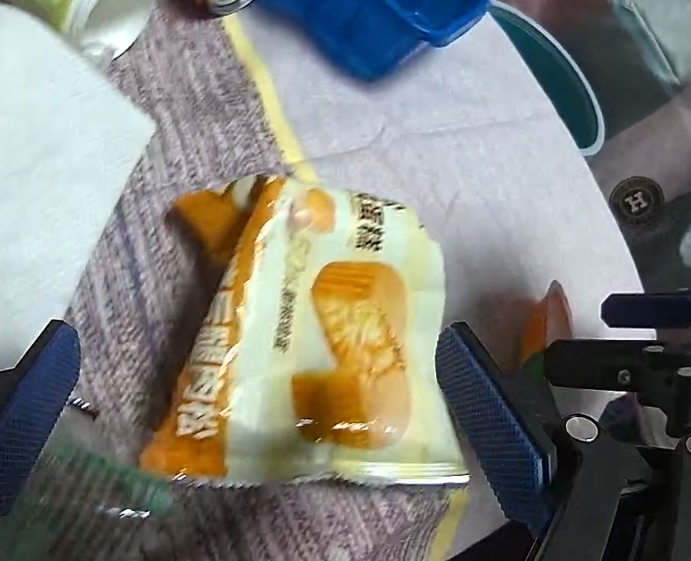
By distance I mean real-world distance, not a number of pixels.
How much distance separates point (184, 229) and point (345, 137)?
102 mm

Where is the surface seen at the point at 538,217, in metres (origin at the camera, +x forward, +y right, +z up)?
(0.290, 0.125, 0.036)

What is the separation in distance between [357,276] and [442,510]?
0.104 meters

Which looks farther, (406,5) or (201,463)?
(406,5)

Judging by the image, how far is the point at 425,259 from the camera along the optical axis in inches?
7.22

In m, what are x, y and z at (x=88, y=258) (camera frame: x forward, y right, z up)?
(0.157, -0.093, 0.006)

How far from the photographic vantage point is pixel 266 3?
0.842ft

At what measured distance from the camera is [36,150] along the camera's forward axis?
0.456ft

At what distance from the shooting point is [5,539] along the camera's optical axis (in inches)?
4.33

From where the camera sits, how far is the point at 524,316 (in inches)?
9.98

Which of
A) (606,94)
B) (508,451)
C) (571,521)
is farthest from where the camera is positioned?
(606,94)

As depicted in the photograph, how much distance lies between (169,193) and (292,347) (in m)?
0.085

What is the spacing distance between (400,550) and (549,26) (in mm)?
673

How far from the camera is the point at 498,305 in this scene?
0.247m

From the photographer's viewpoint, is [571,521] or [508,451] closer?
[571,521]

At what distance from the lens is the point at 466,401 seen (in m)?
0.105

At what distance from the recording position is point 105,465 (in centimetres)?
13.6
